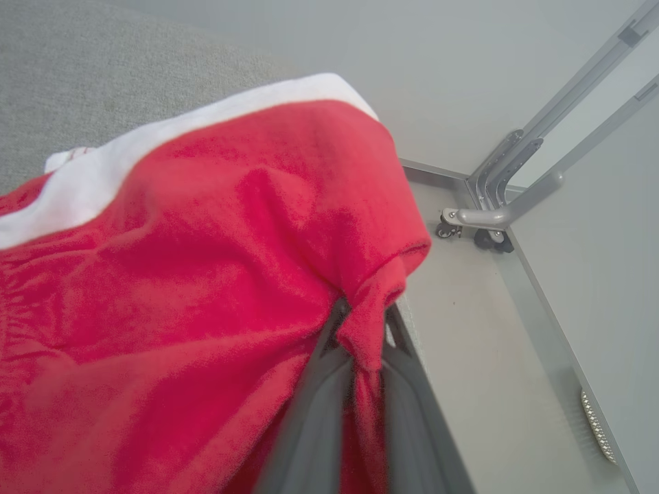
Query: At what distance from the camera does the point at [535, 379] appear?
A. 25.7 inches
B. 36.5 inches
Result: A
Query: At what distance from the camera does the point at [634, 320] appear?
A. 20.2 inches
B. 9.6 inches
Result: A
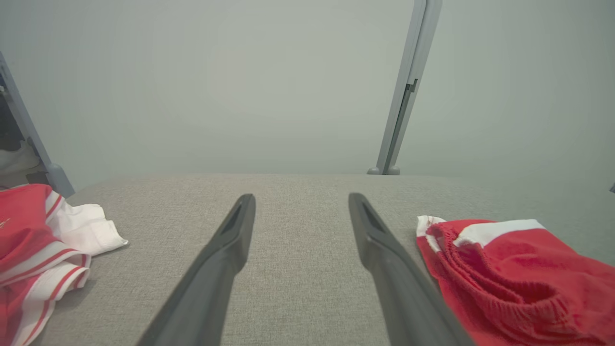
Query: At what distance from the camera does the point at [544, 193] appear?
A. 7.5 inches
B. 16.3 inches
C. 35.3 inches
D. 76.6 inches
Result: B
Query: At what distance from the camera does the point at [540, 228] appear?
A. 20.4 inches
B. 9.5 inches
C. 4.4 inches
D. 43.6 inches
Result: B
